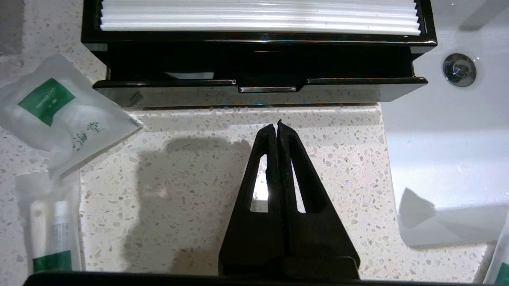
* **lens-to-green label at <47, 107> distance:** 18.1 centimeters
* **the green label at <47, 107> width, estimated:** 2.8 centimeters
